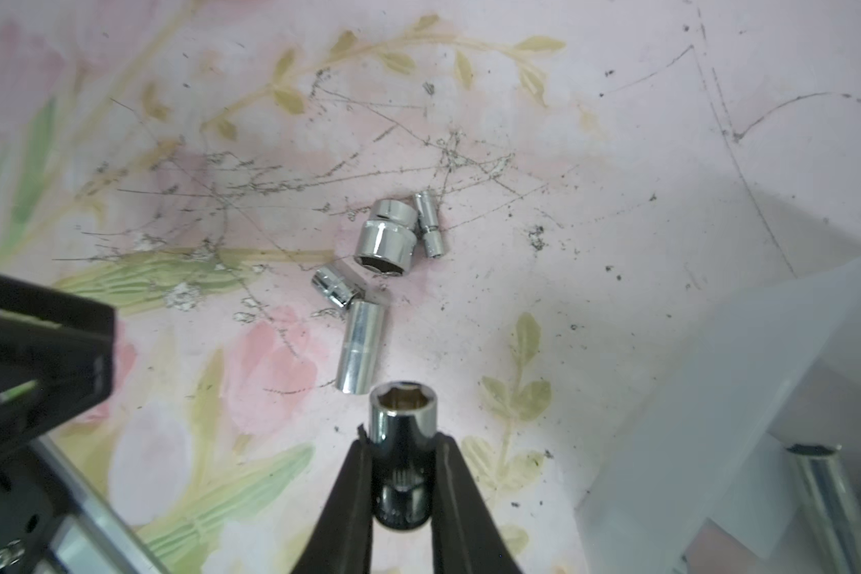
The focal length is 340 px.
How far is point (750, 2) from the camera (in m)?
0.191
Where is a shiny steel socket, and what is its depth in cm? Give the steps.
Location: (401, 402)
Endpoints: (373, 455), (434, 456)
Apparent span = sqrt((434 - 373)^2 + (456 - 455)^2) = 61 px
Real span: about 1.4 cm
Depth = focal length * real span / apparent span = 340 * 1.4 / 61 = 7.8 cm
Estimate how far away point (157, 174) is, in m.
0.252
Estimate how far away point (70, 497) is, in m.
0.222
